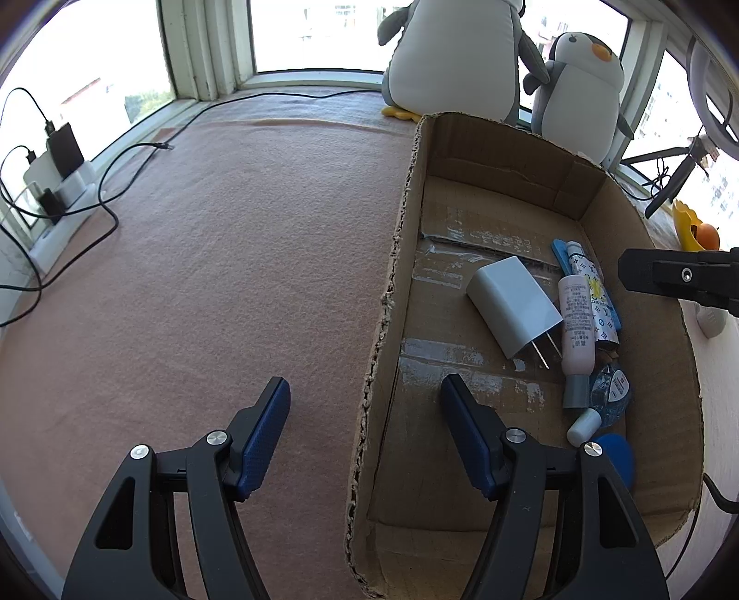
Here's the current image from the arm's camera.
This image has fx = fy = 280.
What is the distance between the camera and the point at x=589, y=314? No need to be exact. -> 11 cm.
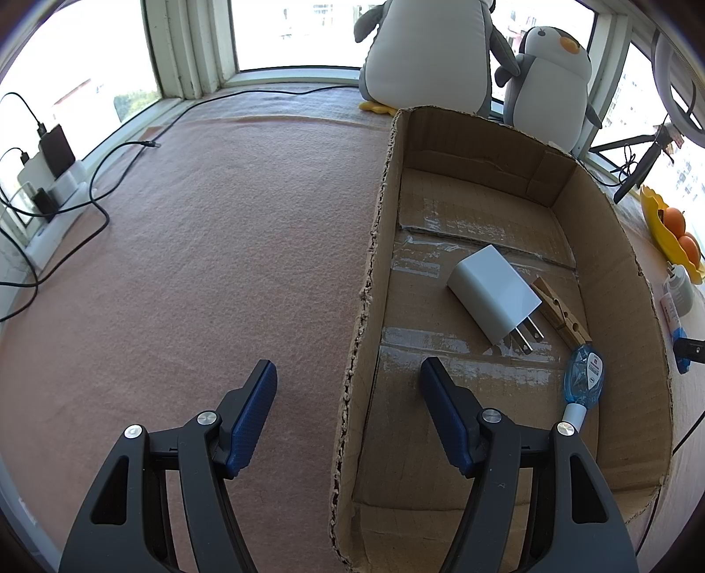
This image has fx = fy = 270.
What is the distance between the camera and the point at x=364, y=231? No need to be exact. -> 18 cm.
